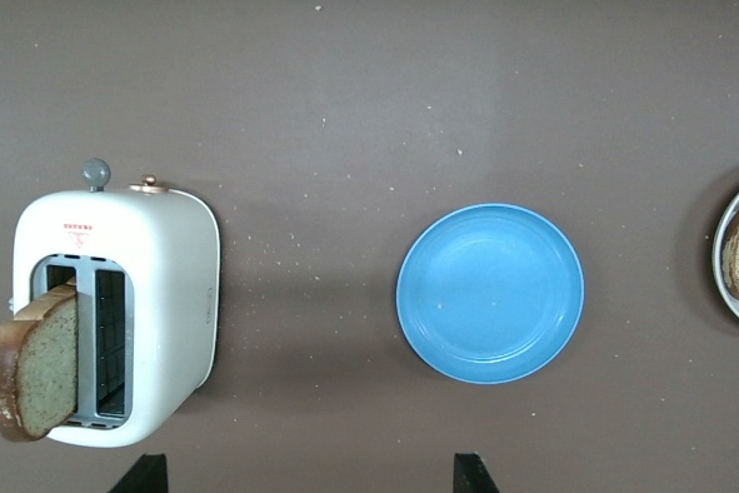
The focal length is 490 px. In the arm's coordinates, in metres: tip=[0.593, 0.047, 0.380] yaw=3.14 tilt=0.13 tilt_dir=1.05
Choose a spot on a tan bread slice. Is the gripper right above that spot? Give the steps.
Tan bread slice: pixel (34, 347)
Where the gripper would land: (355, 266)
Error right in the image ~ -0.226 m
Error up in the image ~ -0.018 m
Image right, in the arm's axes = (cos(yaw), sin(yaw)) = (cos(3.14), sin(3.14)) = (-1.000, 0.002)
Image up, in the arm's axes = (-sin(yaw), cos(yaw)) = (-0.002, -1.000)
Move = error right * image right + error up * image up = -0.226 * (-1.000, 0.002) + (-0.018) * (-0.002, -1.000) = (0.226, 0.018) m
New position = tip + move = (0.593, 0.047) + (0.226, 0.018) = (0.819, 0.065) m
Length of the move = sqrt(0.226**2 + 0.018**2) = 0.227 m
Lined up (within 0.02 m)? 0.227 >= 0.02, so no
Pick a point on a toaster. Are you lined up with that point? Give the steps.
Toaster: pixel (136, 247)
Where the gripper would land: (355, 266)
Error right in the image ~ -0.169 m
Error up in the image ~ 0.047 m
Image right, in the arm's axes = (cos(yaw), sin(yaw)) = (cos(3.14), sin(3.14)) = (-1.000, 0.002)
Image up, in the arm's axes = (-sin(yaw), cos(yaw)) = (-0.002, -1.000)
Move = error right * image right + error up * image up = -0.169 * (-1.000, 0.002) + 0.047 * (-0.002, -1.000) = (0.169, -0.047) m
New position = tip + move = (0.593, 0.047) + (0.169, -0.047) = (0.762, 0.000) m
Length of the move = sqrt(0.169**2 + (-0.047)**2) = 0.175 m
Lined up (within 0.02 m)? 0.175 >= 0.02, so no
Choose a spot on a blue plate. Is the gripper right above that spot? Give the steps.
Blue plate: pixel (490, 284)
Where the gripper would land: (355, 266)
Error right in the image ~ 0.148 m
Error up in the image ~ -0.020 m
Image right, in the arm's axes = (cos(yaw), sin(yaw)) = (cos(3.14), sin(3.14)) = (-1.000, 0.002)
Image up, in the arm's axes = (-sin(yaw), cos(yaw)) = (-0.002, -1.000)
Move = error right * image right + error up * image up = 0.148 * (-1.000, 0.002) + (-0.020) * (-0.002, -1.000) = (-0.148, 0.020) m
New position = tip + move = (0.593, 0.047) + (-0.148, 0.020) = (0.445, 0.067) m
Length of the move = sqrt((-0.148)**2 + 0.020**2) = 0.149 m
Lined up (within 0.02 m)? 0.149 >= 0.02, so no
